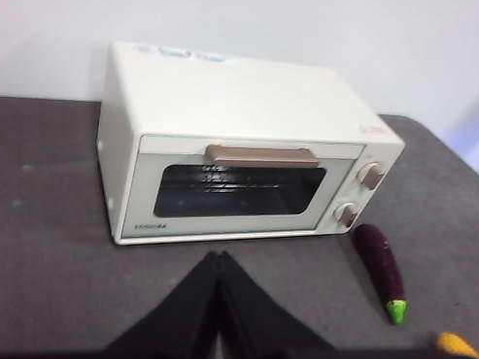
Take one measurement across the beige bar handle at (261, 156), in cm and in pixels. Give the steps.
Actual size ≈ 13.4 cm
Edge pixels: (205, 154), (318, 159)
Size in pixels = sqrt((318 - 205)^2 + (159 - 154)^2) = 113 px
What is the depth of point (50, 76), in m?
0.76
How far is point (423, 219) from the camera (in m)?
0.81
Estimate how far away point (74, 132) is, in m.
0.73
